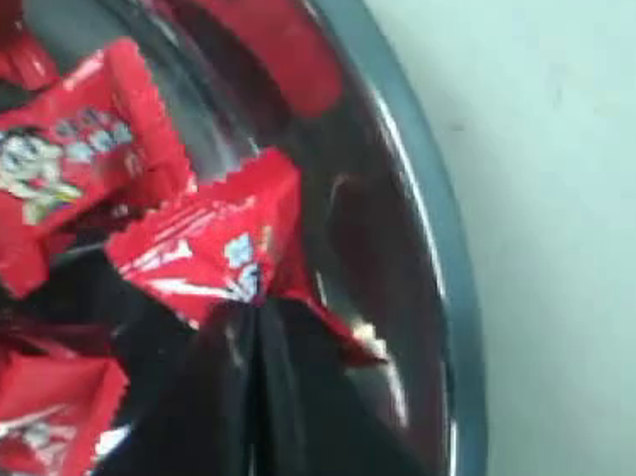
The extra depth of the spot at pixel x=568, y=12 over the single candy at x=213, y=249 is 69 mm.
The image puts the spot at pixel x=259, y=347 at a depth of 102 mm.
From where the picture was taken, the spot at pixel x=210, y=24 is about 152 mm away.
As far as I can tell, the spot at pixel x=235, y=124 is 161 mm from the camera.
